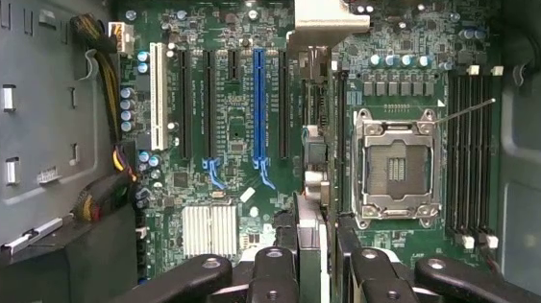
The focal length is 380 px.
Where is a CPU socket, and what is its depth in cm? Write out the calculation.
Pixel: (394, 161)
Opposite edges: (395, 121), (395, 219)
Apparent size = 219 - 121 = 98 px
True size ~ 8.3 cm
Depth = focal length * true size / apparent size = 380 * 8.3 / 98 = 32.2 cm
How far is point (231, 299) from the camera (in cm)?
9.8
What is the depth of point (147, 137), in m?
0.312
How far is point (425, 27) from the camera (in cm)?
31.9
